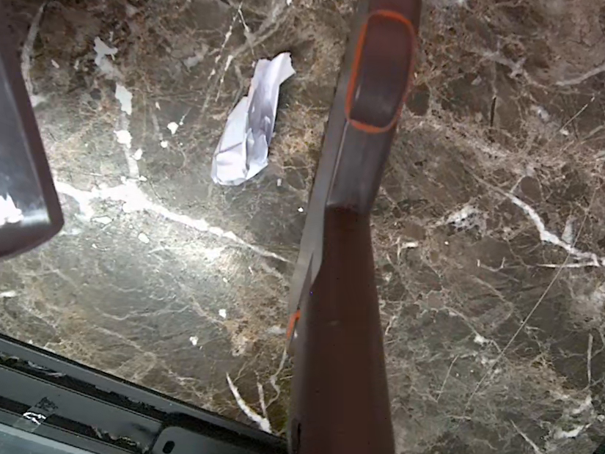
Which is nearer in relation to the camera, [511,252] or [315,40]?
[315,40]

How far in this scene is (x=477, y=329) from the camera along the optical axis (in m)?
0.351

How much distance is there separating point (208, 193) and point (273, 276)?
2.55 inches

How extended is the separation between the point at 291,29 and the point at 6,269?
21.3 cm

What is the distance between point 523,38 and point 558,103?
46mm

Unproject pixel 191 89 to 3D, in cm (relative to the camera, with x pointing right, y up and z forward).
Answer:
(-6.1, 7.2, 28.1)

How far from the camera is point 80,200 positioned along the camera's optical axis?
296mm

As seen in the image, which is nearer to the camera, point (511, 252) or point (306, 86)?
point (306, 86)

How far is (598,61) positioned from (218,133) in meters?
0.238

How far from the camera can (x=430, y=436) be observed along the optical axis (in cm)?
37.9

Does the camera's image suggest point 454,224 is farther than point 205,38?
Yes

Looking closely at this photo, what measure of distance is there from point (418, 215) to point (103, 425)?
0.251 metres

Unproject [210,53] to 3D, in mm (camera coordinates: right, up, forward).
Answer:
(-49, 89, 275)

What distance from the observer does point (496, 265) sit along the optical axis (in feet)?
1.099

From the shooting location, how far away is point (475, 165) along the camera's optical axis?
1.016 ft

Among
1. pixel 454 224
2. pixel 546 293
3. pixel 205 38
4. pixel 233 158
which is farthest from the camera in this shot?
pixel 546 293

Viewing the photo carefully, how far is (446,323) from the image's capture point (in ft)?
1.137

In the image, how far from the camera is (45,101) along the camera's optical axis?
0.277 metres

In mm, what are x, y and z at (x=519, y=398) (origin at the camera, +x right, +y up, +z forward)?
(170, -126, 375)

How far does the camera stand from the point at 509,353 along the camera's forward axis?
0.360 m

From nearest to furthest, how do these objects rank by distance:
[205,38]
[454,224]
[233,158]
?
[205,38], [233,158], [454,224]

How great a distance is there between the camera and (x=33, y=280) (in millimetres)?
310

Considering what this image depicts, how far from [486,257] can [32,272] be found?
0.288 metres
